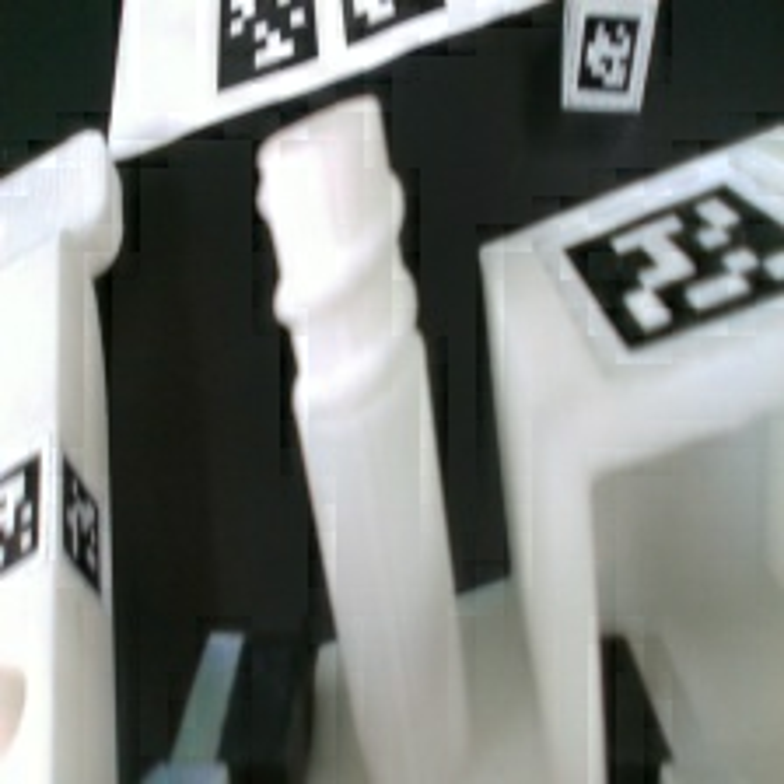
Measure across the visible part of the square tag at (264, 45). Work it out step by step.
Physical size: about 5.0 cm
Edge pixels: (218, 45), (316, 45)
Apparent size = 316 - 218 = 98 px
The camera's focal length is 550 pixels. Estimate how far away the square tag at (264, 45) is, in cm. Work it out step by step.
Depth = focal length * physical size / apparent size = 550 * 5.0 / 98 = 28.1 cm
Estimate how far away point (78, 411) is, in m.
0.184
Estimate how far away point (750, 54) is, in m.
0.225
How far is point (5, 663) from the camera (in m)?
0.145
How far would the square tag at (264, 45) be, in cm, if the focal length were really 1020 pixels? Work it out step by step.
Depth = focal length * physical size / apparent size = 1020 * 5.0 / 98 = 52.0 cm
